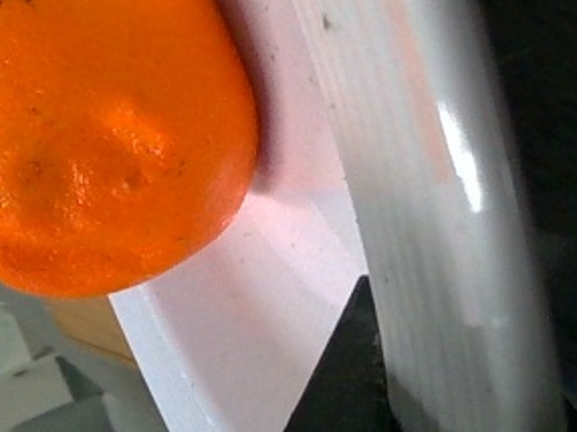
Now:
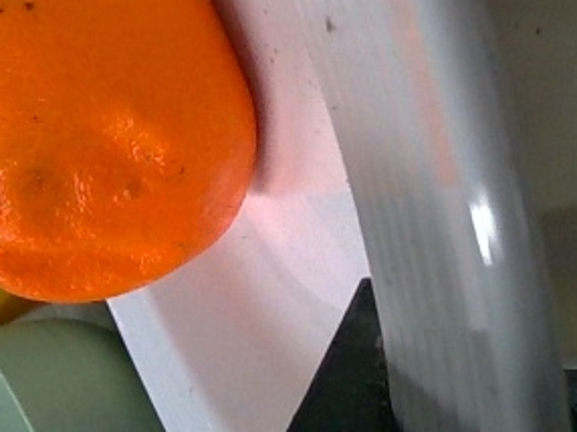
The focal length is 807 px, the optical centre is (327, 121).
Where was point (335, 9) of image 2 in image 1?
moved
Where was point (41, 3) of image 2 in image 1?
moved
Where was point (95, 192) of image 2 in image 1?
moved
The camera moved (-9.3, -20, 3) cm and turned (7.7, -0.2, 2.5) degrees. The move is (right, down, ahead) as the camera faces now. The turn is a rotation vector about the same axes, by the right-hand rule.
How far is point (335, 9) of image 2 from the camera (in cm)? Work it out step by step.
In image 1: it moved, so can't triangulate
Depth ~ 6.4 cm
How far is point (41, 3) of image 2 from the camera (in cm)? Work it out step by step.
In image 1: it moved, so can't triangulate
Depth ~ 13.5 cm
